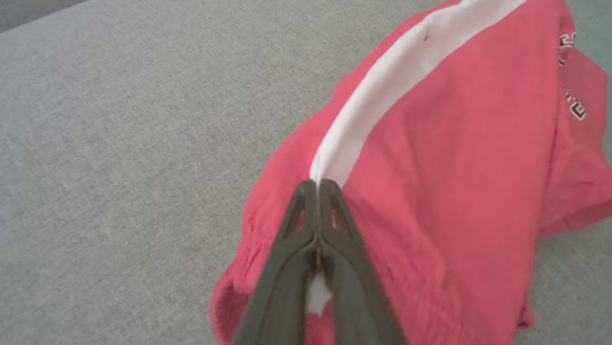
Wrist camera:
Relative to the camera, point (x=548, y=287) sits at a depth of 16.3 centimetres.
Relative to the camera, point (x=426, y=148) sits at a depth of 13.6 centimetres.
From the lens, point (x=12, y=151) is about 17.6 centimetres away.
